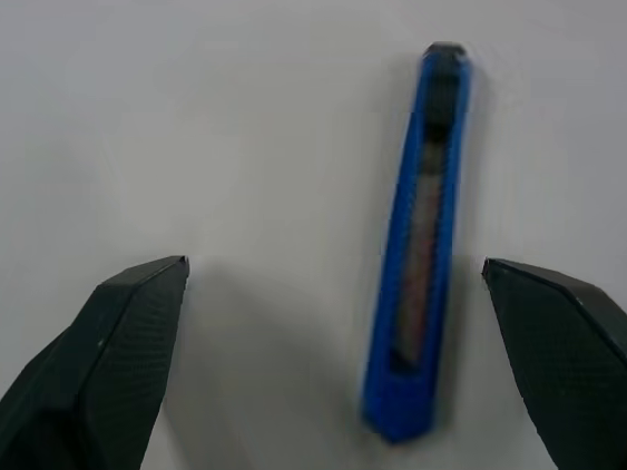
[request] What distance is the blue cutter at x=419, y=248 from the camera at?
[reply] About 10.3 centimetres.
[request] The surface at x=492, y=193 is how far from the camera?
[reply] About 10.8 centimetres.
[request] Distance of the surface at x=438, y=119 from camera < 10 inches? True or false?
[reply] True.
